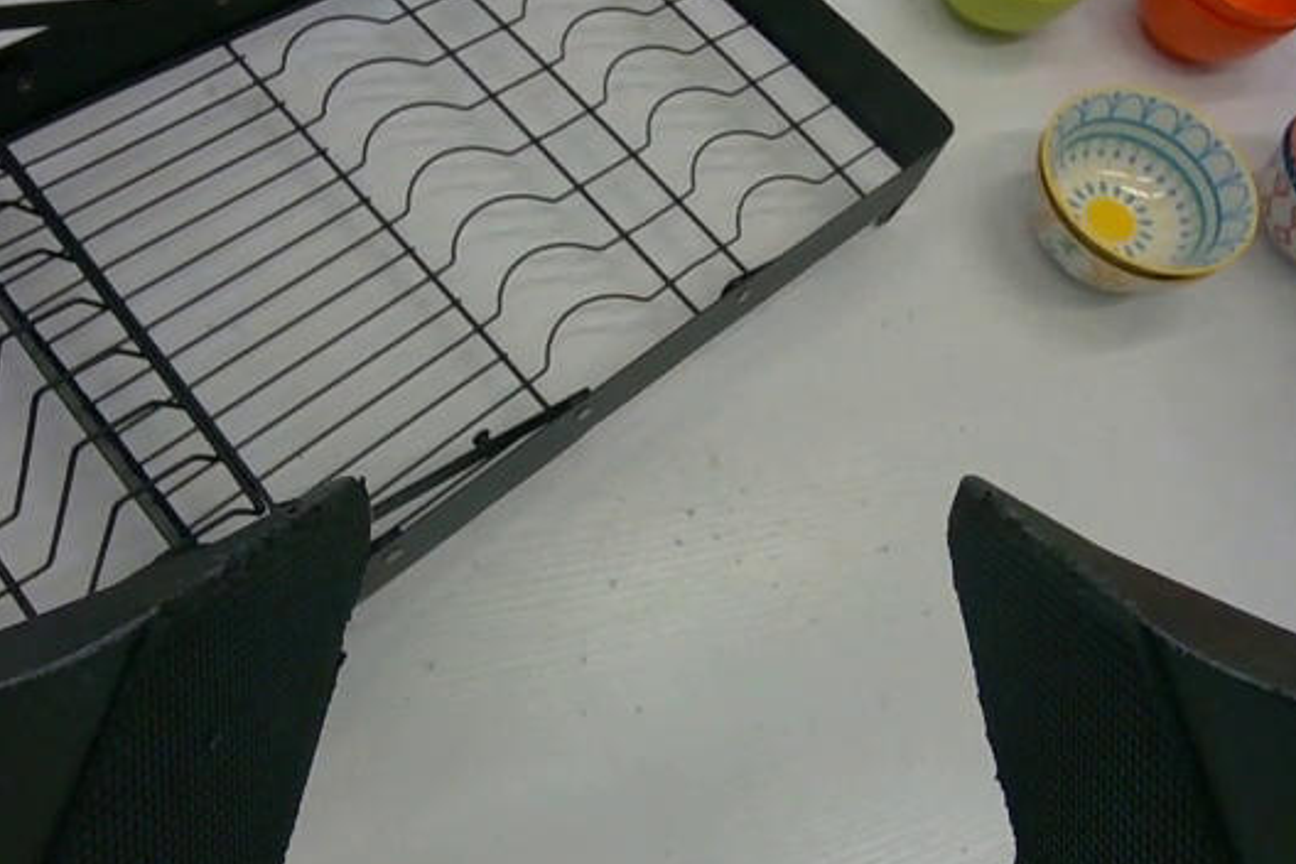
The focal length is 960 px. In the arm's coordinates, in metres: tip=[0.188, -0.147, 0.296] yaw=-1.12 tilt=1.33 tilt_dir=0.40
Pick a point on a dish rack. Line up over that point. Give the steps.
Dish rack: at (376, 197)
Where the gripper would land: (544, 763)
Gap right in the picture: about -0.100 m
Gap up in the picture: about 0.254 m
Picture right, in the arm's axes = (cos(yaw), sin(yaw)) = (cos(-1.12), sin(-1.12)) = (0.436, -0.900)
Picture up, in the arm's axes = (-sin(yaw), cos(yaw)) = (0.900, 0.436)
Move = gap right * picture right + gap up * picture up = -0.100 * (0.436, -0.900) + 0.254 * (0.900, 0.436) = (0.185, 0.201) m
Target = tip + move = (0.188, -0.147) + (0.185, 0.201) = (0.373, 0.054) m
Distance to move = sqrt(0.185^2 + 0.201^2) = 0.273 m
Lined up already (within 0.02 m)? 0.273 >= 0.02, so no
